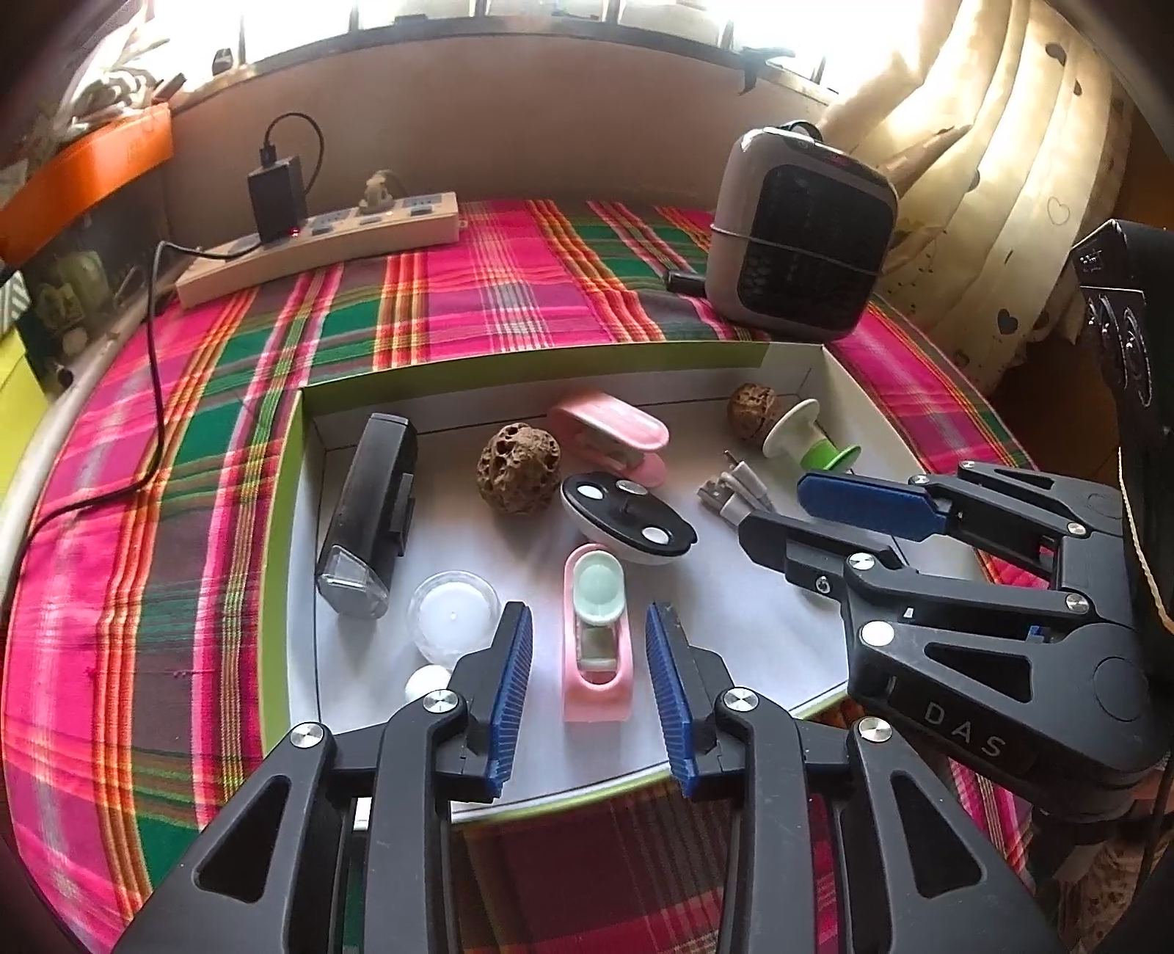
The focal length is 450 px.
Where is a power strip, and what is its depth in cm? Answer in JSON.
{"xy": [422, 220], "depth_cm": 27.9}
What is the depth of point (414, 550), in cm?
14.6
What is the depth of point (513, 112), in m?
0.342
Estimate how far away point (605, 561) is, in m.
0.127
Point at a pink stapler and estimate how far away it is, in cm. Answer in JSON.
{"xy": [596, 641], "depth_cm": 11.4}
